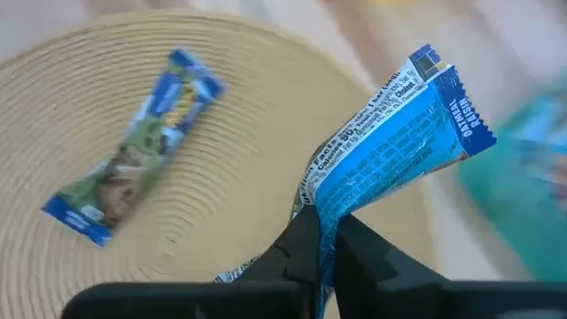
Ranking the spot at pixel (451, 298) and the spot at pixel (406, 2) by depth, the farther comes out as the spot at pixel (406, 2).
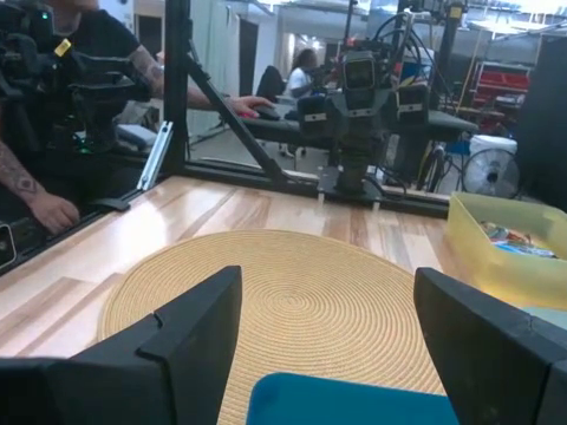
Ranking the spot at pixel (346, 90) and the spot at pixel (188, 90) by depth, the farther comes out as the spot at pixel (188, 90).
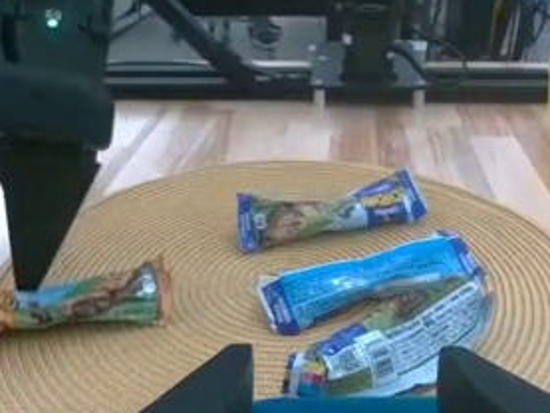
Ranking the spot at pixel (322, 261) and the spot at pixel (143, 185) by depth, the farther comes out as the spot at pixel (143, 185).
